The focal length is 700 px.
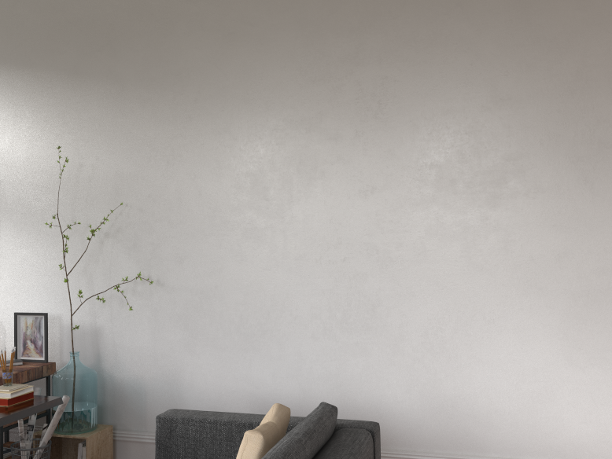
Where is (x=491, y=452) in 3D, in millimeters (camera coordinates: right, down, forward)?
(1176, 1418, 4471)

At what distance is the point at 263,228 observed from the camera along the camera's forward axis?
4.88 meters

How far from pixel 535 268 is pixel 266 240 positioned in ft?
5.82

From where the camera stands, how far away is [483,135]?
179 inches

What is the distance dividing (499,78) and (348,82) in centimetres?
97

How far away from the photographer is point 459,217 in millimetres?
4557

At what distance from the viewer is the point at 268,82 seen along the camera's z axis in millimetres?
4901

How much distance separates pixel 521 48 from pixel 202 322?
9.24 feet

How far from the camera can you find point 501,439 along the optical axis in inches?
176

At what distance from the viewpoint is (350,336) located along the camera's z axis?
4712mm

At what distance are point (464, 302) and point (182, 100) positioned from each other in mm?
2441

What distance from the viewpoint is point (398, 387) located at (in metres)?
4.62

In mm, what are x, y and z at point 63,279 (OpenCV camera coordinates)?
(-1864, 383, 5269)

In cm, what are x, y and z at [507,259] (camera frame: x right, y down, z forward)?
(127, 19, 448)

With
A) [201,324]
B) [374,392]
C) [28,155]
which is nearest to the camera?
[374,392]

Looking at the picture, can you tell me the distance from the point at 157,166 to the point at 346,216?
1459mm

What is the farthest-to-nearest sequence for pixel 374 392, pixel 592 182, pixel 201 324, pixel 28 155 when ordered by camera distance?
pixel 28 155 → pixel 201 324 → pixel 374 392 → pixel 592 182

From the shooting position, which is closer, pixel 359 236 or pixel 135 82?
pixel 359 236

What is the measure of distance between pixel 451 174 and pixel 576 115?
82cm

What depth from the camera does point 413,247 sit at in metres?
4.63

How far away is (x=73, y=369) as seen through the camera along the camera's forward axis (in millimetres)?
4825

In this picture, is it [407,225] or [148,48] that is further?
[148,48]

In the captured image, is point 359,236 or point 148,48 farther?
point 148,48
